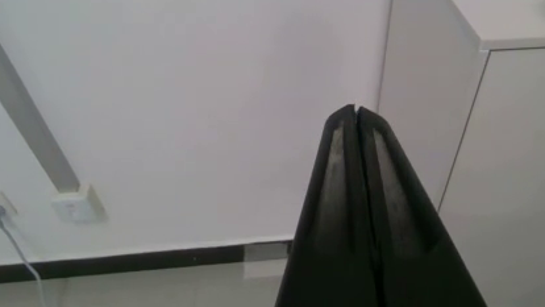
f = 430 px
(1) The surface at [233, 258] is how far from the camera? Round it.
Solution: I'd estimate 118 centimeters.
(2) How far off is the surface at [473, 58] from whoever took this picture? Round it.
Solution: 38 centimeters.
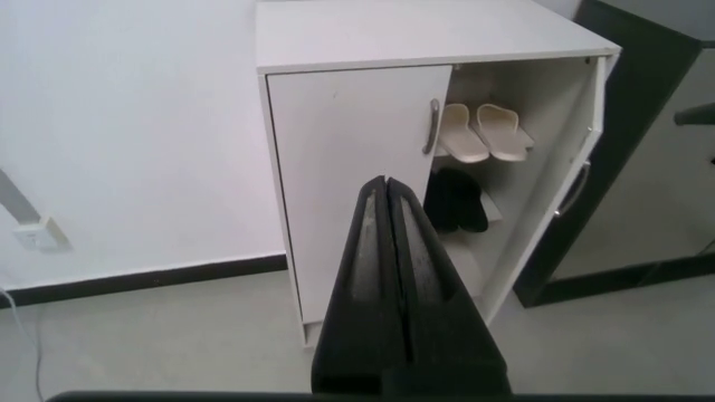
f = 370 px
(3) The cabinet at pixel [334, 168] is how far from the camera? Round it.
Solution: I'd estimate 64 centimeters.
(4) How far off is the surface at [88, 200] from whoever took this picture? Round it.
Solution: 92 centimeters.
